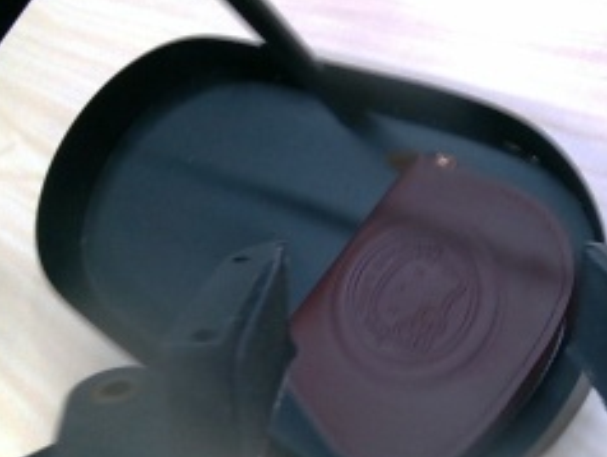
### How wide is the dark red pouch at (437, 328) where the fingers would close on it? [cm] Answer in JSON.
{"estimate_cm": 10.7}

### Estimate depth: the black tray at (138, 185). [cm] Answer in JSON.
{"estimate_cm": 31.3}

